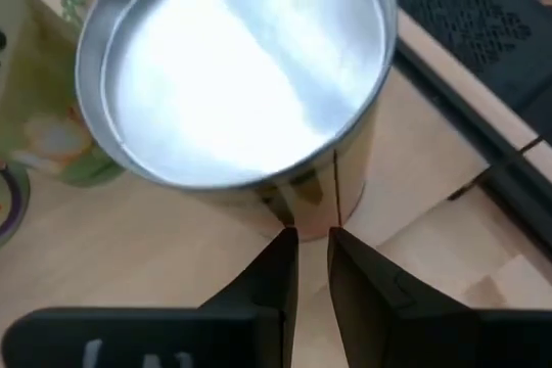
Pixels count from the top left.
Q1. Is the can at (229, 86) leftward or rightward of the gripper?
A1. left

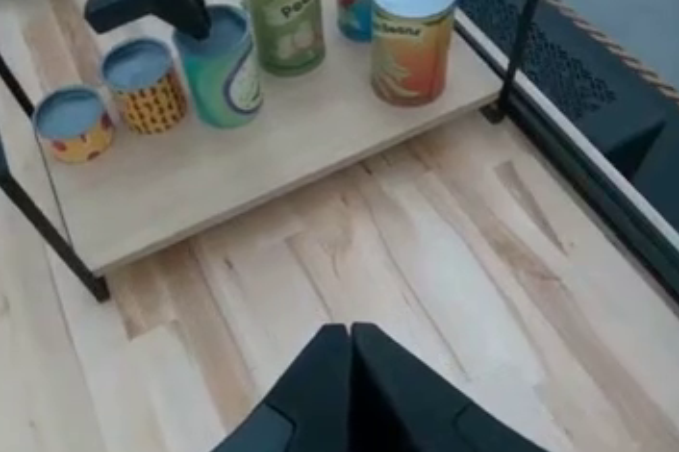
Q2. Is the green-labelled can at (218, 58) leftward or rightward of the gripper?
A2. left

